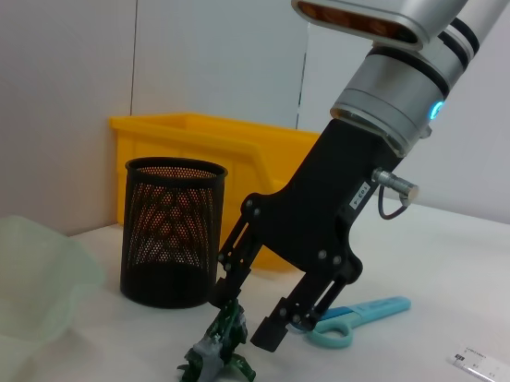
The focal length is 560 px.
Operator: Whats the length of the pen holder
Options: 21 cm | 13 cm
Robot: 13 cm
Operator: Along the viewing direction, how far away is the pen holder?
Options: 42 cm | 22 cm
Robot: 42 cm
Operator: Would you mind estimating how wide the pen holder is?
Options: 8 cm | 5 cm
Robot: 8 cm
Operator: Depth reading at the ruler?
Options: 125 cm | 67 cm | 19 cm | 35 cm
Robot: 35 cm
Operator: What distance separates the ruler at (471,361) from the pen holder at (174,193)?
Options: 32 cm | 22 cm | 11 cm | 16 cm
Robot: 22 cm
